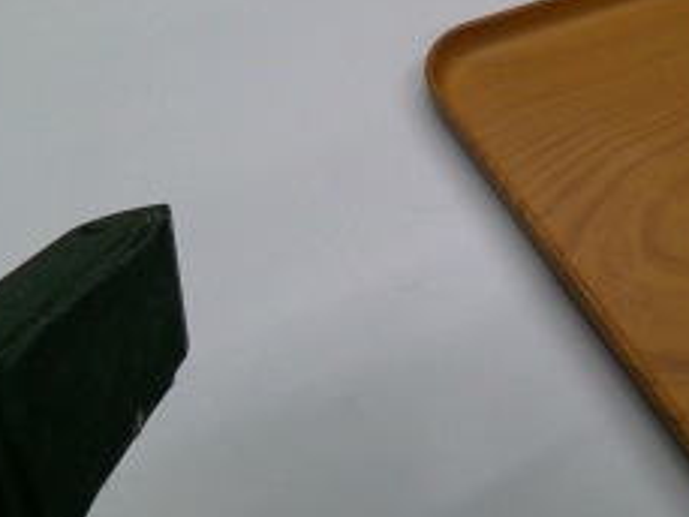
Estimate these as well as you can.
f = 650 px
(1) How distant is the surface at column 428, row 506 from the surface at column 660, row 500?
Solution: 6.5 centimetres
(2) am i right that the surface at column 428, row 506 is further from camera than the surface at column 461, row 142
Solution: no
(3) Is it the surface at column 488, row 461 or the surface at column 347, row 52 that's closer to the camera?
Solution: the surface at column 488, row 461
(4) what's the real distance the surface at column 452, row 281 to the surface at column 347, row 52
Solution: 12.4 centimetres
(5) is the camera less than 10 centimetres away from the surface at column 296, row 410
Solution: no
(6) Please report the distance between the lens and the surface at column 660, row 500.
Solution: 17.3 centimetres
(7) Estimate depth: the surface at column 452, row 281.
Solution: 21.7 centimetres
